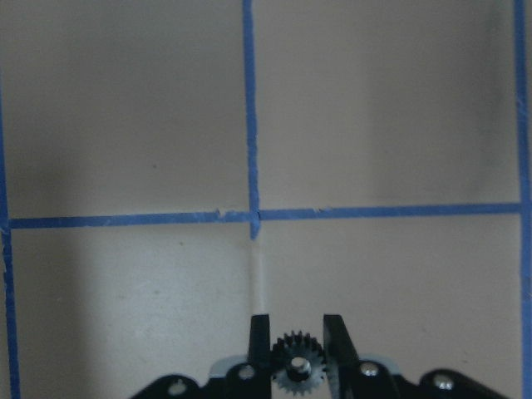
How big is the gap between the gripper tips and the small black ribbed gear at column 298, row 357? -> From the end effector fingertips to the small black ribbed gear at column 298, row 357 it is 9 mm.
